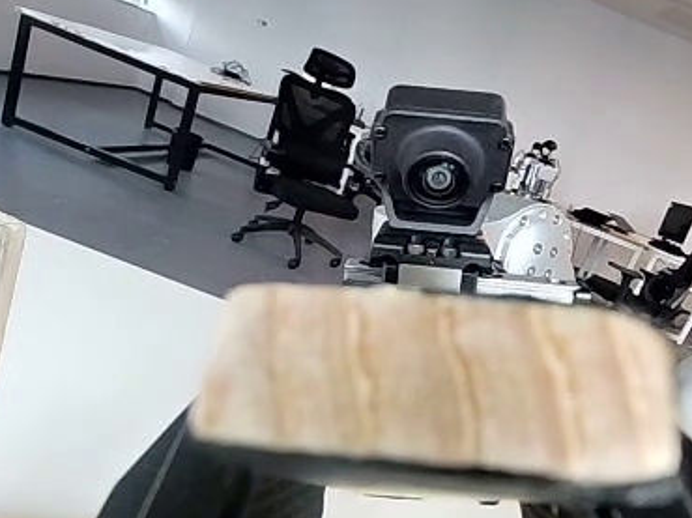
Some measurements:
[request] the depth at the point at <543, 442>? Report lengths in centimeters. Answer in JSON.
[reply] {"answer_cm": 5.1}
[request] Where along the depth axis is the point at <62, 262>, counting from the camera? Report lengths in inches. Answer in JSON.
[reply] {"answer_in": 26.1}
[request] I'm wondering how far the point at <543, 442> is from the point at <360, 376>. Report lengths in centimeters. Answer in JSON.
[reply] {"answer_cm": 1.8}
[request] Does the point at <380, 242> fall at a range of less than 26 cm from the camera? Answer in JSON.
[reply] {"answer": true}
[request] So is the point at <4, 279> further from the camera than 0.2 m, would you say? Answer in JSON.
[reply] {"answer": false}
